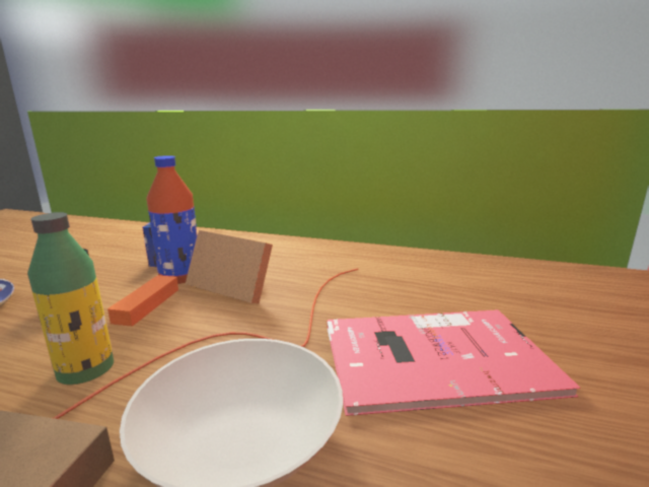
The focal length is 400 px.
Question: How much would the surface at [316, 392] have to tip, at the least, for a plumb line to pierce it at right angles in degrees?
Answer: 46°.

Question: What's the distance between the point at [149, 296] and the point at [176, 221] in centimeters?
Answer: 13cm.

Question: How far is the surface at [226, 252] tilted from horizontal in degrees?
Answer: 63°.

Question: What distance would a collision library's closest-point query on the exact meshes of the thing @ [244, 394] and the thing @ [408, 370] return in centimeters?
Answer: 2cm.

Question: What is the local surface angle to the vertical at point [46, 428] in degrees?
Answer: 90°.

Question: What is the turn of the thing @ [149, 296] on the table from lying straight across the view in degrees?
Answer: 78°.

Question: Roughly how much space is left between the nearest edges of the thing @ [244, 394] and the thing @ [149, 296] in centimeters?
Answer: 17cm.

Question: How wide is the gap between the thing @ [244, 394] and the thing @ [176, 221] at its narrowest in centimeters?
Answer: 27cm.

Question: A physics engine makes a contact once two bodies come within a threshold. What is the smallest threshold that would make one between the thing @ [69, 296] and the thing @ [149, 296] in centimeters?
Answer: 6cm.

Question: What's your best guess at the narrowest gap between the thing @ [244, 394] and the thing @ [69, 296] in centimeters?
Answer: 10cm.

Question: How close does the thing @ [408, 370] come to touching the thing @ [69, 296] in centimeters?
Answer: 25cm.

